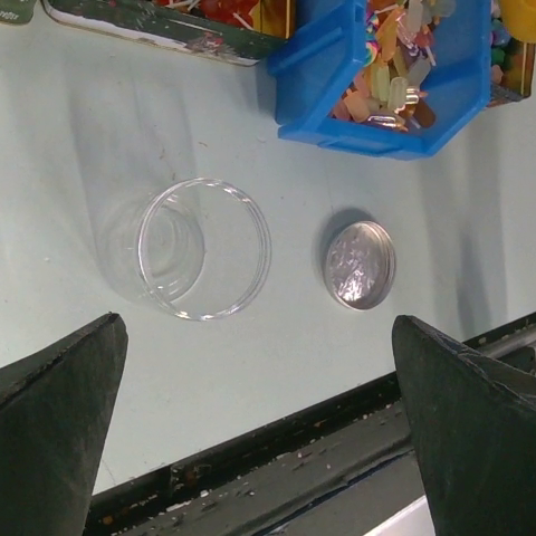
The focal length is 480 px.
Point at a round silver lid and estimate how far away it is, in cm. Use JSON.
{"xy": [359, 257], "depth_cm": 47.0}
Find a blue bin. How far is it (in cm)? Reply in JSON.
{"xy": [319, 60], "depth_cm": 35.2}
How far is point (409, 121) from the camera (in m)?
0.44
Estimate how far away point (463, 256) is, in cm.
56.1
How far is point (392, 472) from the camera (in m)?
0.50
